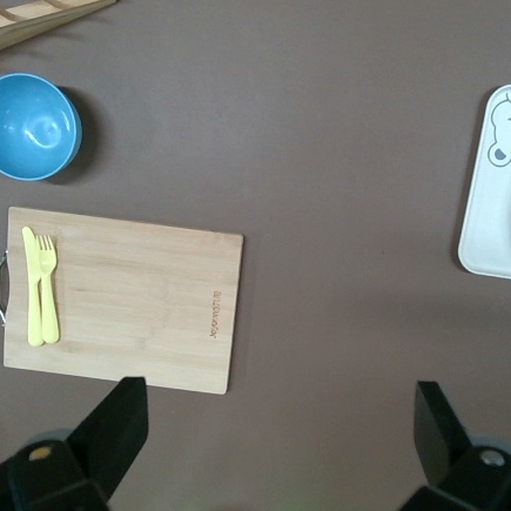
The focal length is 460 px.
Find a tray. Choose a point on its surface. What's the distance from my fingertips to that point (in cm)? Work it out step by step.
Where the fingertips would meet: pixel (281, 406), depth ≈ 16.4 cm
Tray: pixel (146, 293), depth ≈ 65.1 cm
Ahead = object depth − fingertip depth = 65.1 − 16.4 = 48.7 cm
Right of the fingertips ≈ -22.5 cm
Down from the fingertips ≈ 2.2 cm
Total distance = √(ahead² + right² + down²) = √(48.7² + (-22.5)² + 2.2²) = 53.7 cm
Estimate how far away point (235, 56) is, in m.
0.62
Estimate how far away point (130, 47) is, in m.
0.62
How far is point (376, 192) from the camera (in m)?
0.65
